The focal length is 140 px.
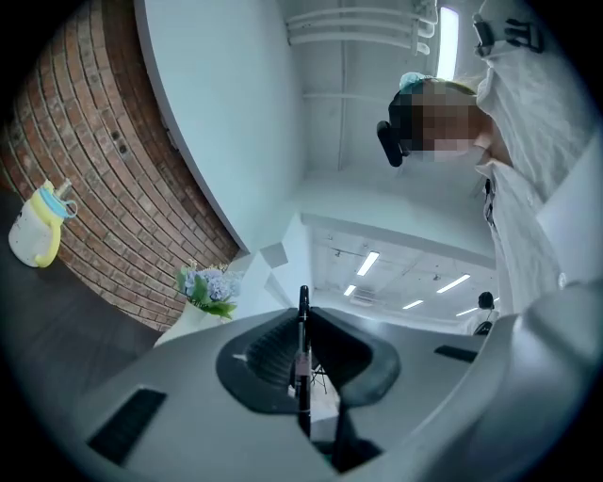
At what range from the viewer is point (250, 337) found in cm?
6.3

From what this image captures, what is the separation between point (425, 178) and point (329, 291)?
5416mm

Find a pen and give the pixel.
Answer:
(302,304)

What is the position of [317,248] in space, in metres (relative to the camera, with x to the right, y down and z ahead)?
(0.427, 0.214, 3.886)

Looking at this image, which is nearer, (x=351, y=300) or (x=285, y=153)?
(x=285, y=153)

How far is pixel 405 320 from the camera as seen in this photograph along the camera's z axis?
191.89 inches

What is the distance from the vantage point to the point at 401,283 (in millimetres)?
3996

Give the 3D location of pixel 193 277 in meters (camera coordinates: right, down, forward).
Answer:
(-0.230, 0.078, 0.254)

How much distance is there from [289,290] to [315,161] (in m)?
2.298

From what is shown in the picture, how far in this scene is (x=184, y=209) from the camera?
0.671m

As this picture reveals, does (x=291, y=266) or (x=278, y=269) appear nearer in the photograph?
(x=278, y=269)

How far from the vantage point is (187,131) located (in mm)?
450

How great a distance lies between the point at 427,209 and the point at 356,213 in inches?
41.27

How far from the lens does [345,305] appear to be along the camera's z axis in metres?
5.673

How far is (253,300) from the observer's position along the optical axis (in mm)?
1292

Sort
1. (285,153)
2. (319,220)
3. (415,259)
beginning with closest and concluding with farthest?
(285,153) < (319,220) < (415,259)

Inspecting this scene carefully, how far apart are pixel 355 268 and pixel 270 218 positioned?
3566 mm

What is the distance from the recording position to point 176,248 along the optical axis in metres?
0.672
